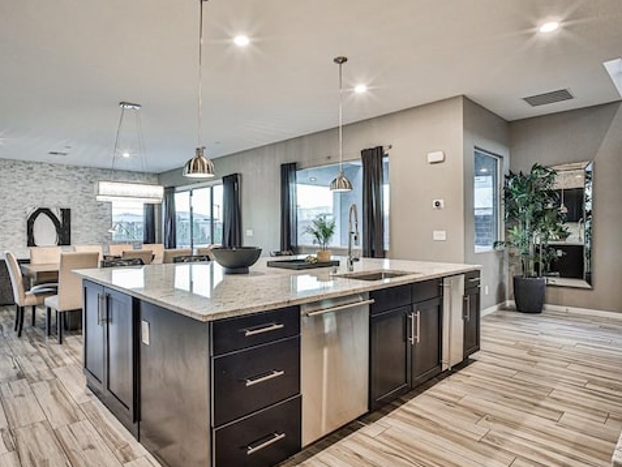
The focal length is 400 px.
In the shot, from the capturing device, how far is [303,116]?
586cm

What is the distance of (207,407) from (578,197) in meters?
5.90

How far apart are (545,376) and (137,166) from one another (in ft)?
31.7

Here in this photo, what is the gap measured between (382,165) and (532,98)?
1995 millimetres

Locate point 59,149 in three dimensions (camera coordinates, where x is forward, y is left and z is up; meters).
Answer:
(7.77, 5.12, 1.71)

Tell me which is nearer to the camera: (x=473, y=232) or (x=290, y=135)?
(x=473, y=232)

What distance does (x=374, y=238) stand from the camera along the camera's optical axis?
582 centimetres

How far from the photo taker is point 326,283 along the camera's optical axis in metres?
2.47

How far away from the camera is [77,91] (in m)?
4.55

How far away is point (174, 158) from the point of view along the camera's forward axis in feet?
29.5

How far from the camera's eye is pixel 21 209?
29.7 ft

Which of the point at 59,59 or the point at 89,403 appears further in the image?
the point at 59,59

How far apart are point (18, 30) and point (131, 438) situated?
3245 mm

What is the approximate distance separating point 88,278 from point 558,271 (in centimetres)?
601

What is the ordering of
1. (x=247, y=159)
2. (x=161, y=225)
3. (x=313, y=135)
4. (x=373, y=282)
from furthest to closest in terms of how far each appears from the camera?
(x=161, y=225), (x=247, y=159), (x=313, y=135), (x=373, y=282)

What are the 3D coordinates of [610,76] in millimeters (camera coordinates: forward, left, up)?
(4573, -3261, 1720)

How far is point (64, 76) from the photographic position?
4066mm

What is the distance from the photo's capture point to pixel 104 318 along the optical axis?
2493 mm

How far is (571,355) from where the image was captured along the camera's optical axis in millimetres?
3945

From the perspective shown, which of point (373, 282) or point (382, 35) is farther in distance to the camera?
point (382, 35)

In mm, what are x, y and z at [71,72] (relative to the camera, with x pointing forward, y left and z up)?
(3977, 2499, 1674)

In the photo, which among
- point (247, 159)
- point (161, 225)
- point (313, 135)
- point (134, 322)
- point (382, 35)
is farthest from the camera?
point (161, 225)

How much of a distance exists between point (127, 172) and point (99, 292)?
9.16 meters
